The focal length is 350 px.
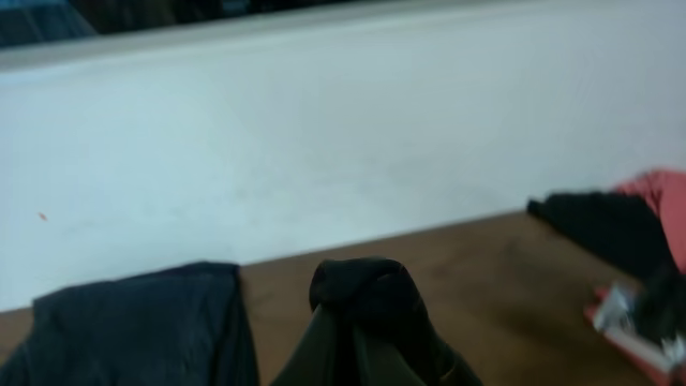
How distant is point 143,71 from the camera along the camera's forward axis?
0.420m

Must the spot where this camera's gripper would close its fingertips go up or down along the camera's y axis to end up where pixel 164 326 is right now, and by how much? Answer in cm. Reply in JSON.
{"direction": "down", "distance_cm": 13.6}

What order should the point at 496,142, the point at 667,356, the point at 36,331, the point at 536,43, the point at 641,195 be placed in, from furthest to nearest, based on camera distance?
the point at 641,195 → the point at 496,142 → the point at 536,43 → the point at 36,331 → the point at 667,356

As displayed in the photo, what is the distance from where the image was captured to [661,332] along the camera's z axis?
0.188 meters

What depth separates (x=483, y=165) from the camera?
1.932 feet

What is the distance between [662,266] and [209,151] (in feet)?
2.257

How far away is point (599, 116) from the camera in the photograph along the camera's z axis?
573 mm

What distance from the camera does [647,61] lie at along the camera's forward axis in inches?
20.98

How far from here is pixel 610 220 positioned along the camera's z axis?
0.598 m

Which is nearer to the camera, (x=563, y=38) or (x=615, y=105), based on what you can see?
(x=563, y=38)

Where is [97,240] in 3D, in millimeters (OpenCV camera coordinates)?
(-386, 72, 533)

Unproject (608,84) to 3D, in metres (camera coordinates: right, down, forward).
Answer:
(0.413, -0.173, 0.542)

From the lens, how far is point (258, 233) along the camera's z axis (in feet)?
1.913

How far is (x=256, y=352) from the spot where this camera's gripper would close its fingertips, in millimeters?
443

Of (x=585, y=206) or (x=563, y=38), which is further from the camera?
(x=585, y=206)

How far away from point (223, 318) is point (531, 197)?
0.567m

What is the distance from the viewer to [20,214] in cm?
48.9

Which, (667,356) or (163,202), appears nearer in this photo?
(667,356)

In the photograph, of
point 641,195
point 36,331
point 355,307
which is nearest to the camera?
point 355,307

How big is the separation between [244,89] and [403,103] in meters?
0.220

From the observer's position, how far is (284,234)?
595mm

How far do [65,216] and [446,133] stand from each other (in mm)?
579

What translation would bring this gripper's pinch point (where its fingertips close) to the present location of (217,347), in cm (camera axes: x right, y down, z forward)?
(-15.8, 15.6, 33.0)

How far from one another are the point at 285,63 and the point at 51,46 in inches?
11.32

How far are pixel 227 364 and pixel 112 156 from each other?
31.5 cm

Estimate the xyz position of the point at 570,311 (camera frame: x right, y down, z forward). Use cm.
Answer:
(31.7, 16.6, 48.6)

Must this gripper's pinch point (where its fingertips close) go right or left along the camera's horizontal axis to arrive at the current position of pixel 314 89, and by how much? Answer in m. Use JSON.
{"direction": "left", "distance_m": 0.042}
